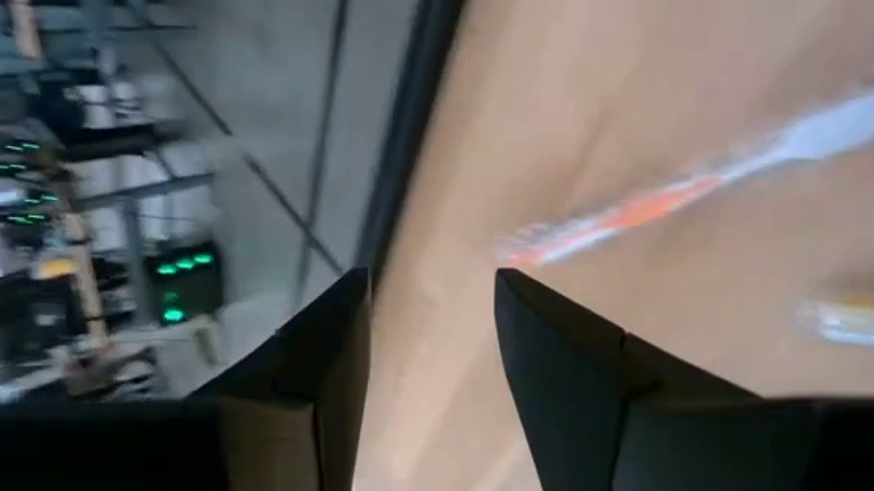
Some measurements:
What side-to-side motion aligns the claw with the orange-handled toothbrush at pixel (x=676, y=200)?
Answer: Right 10.8 centimetres
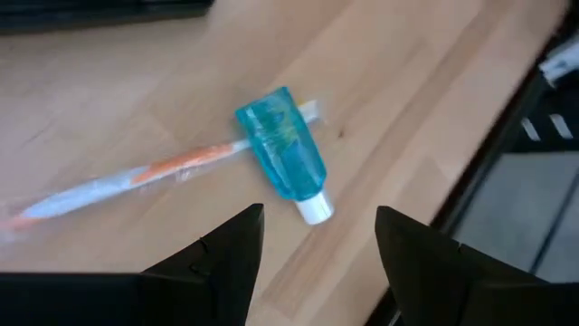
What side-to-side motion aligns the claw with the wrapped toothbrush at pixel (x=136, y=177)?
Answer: Left 10.3 centimetres
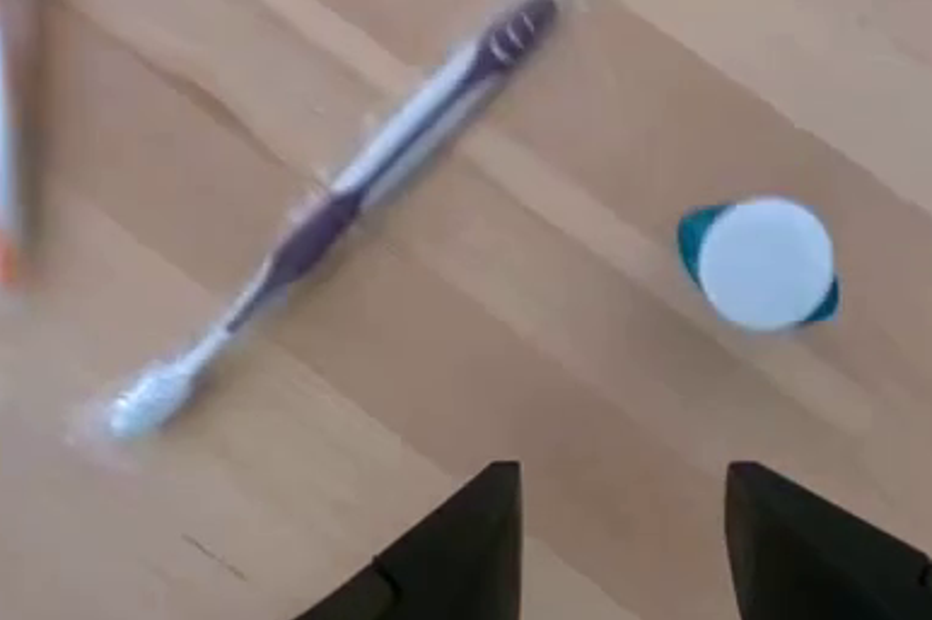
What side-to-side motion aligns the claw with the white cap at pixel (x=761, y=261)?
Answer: Right 2.4 centimetres
